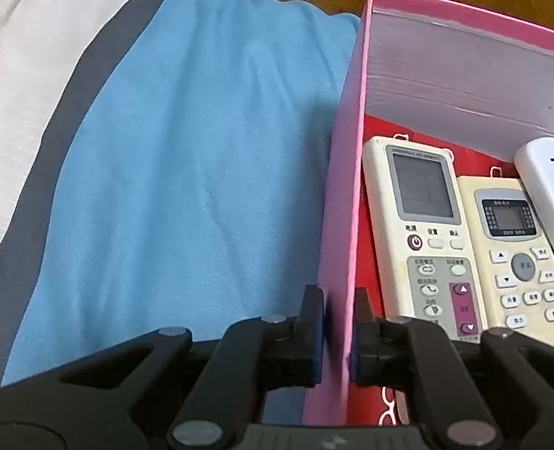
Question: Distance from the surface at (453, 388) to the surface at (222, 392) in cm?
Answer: About 3.9 centimeters apart.

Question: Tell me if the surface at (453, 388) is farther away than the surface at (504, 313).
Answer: nope

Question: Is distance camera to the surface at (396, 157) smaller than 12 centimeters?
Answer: nope

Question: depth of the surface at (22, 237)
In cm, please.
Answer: The depth is 23.0 centimeters.

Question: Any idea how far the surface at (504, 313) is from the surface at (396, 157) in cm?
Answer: I'd say 9.5 centimeters.

